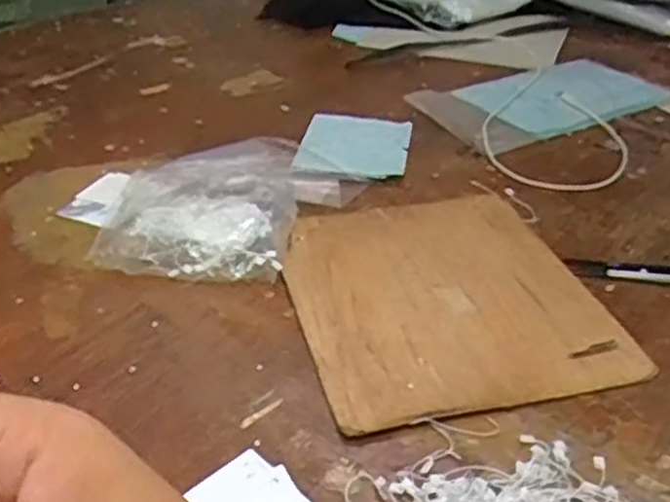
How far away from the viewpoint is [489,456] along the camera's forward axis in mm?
506

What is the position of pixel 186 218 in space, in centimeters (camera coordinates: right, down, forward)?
(-14.2, -3.1, 72.3)

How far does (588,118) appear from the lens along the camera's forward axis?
0.972m

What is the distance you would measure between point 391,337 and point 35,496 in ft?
1.446

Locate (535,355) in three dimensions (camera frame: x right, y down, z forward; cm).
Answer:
(15.4, 8.1, 58.6)

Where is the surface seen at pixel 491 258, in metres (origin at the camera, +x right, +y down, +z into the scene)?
(0.143, 0.007, 0.695)

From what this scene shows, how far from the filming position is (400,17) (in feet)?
4.266

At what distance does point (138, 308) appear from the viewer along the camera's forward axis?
0.645m

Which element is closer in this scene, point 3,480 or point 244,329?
point 3,480

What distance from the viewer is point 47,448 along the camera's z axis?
177 millimetres

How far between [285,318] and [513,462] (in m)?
0.220

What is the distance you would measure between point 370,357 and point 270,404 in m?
0.087

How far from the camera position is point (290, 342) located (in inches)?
23.70

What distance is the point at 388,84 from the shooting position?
3.732 ft

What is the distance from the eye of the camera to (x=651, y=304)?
2.100 feet

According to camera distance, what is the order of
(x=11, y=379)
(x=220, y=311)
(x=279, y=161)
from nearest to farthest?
(x=11, y=379), (x=220, y=311), (x=279, y=161)

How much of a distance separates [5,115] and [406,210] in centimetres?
55.2

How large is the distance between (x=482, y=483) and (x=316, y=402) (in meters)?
0.131

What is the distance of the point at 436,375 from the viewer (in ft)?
1.860

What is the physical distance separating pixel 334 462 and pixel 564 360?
0.651 feet

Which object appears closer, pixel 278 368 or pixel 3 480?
pixel 3 480

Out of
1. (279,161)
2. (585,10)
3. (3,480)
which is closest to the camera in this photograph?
(3,480)
